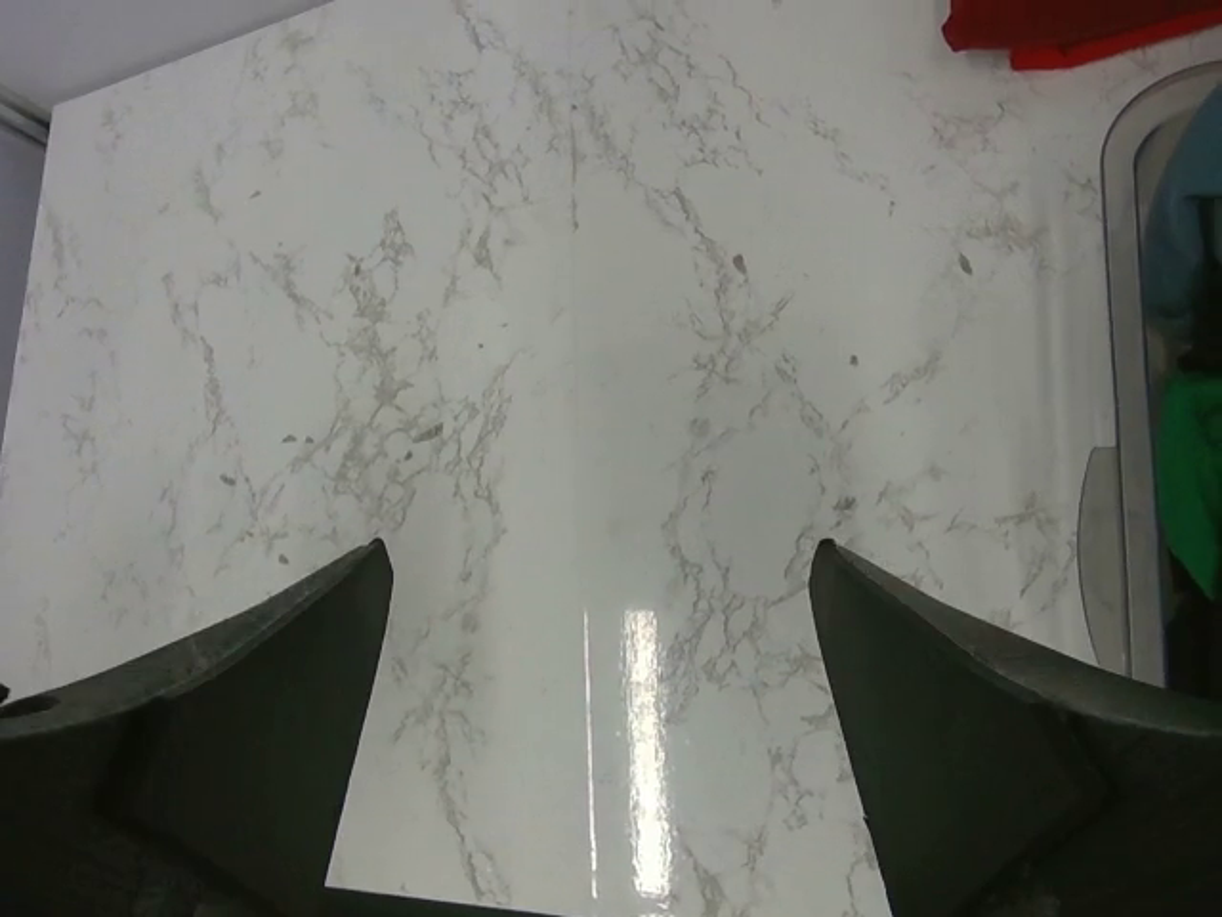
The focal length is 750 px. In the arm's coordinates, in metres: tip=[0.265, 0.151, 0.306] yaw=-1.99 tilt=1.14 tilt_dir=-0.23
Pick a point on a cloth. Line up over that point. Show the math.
Cloth: at (1190, 425)
Spot straight below the gripper: (800, 610)
Error right in the picture ≈ 0.183 m
Error up in the picture ≈ 0.075 m
Picture right, in the arm's axes = (cos(yaw), sin(yaw)) = (cos(-1.99), sin(-1.99)) = (-0.407, -0.913)
Picture up, in the arm's axes = (-sin(yaw), cos(yaw)) = (0.913, -0.407)
Move = error right × picture right + error up × picture up = 0.183 × (-0.407, -0.913) + 0.075 × (0.913, -0.407) = (-0.006, -0.198) m
Target = tip + move = (0.265, 0.151) + (-0.006, -0.198) = (0.259, -0.047) m
Length of the move = √((-0.006)² + (-0.198)²) = 0.198 m
Already lined up (within 0.02 m)? 0.198 ≥ 0.02, so no
